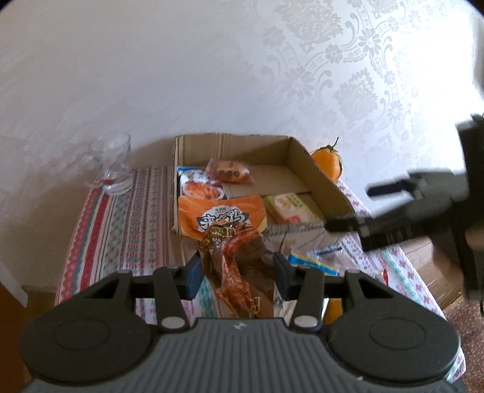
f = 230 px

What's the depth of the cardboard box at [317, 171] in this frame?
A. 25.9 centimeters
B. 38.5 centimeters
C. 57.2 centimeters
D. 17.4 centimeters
B
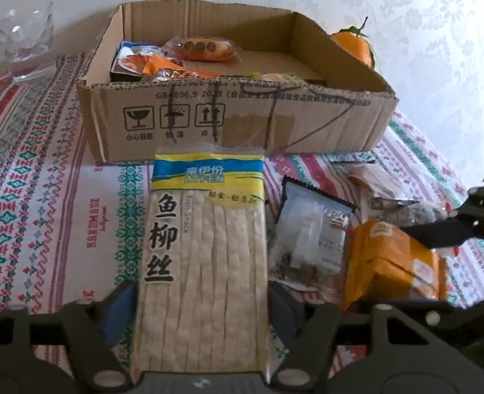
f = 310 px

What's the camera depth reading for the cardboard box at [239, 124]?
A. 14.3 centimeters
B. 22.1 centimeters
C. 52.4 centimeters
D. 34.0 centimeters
B
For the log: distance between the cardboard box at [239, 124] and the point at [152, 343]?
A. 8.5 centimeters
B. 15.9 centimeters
B
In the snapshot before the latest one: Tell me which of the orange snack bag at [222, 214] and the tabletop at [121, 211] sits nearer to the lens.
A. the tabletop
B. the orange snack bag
B
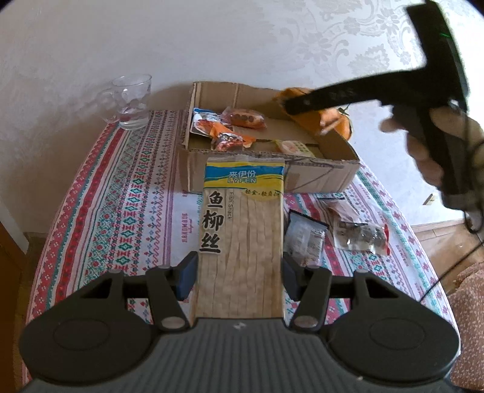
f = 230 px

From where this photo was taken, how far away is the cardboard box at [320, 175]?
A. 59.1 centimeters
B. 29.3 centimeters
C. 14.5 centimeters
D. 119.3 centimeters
B
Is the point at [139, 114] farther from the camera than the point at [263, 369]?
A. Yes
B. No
A
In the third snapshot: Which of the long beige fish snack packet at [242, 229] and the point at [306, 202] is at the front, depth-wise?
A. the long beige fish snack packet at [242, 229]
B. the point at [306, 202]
A
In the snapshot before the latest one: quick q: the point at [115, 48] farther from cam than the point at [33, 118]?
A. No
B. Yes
B
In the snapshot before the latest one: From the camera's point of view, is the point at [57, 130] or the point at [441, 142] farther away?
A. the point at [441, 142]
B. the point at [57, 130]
A
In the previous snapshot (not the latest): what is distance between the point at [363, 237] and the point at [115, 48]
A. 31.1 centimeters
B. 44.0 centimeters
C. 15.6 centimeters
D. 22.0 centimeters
A
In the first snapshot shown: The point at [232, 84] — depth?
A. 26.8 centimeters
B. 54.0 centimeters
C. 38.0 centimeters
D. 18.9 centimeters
C
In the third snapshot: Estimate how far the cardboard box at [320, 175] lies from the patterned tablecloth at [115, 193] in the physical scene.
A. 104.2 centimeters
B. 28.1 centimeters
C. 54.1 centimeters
B
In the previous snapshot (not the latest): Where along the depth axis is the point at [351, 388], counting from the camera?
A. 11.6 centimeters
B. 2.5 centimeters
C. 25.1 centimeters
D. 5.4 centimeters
D
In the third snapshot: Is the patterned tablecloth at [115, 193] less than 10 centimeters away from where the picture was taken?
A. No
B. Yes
A
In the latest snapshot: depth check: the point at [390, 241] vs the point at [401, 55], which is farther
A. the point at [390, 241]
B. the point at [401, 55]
B
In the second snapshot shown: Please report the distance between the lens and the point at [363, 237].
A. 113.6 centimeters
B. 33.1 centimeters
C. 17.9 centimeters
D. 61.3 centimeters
C
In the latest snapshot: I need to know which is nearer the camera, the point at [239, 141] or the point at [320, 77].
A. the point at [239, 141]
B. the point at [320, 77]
A
